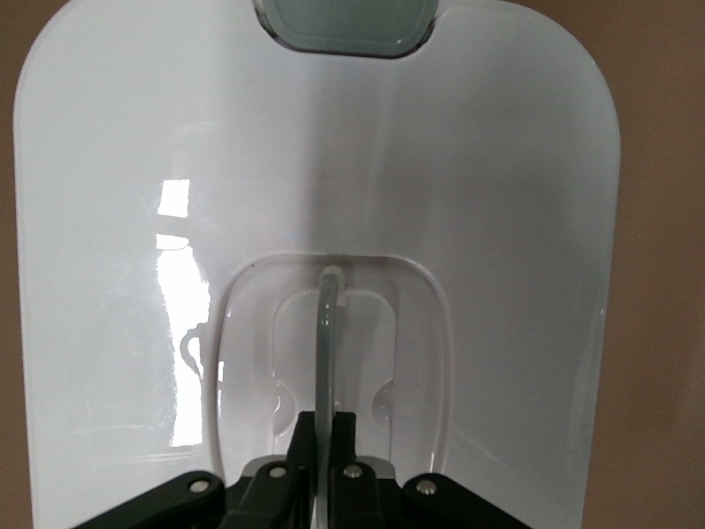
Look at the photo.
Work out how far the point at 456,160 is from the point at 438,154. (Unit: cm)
0.9cm.

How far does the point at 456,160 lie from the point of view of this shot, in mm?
193mm.

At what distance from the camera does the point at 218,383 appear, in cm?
19.4cm.

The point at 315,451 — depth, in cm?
14.1cm.

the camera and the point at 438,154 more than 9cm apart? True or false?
True.

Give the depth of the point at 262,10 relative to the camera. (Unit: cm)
17.4cm.

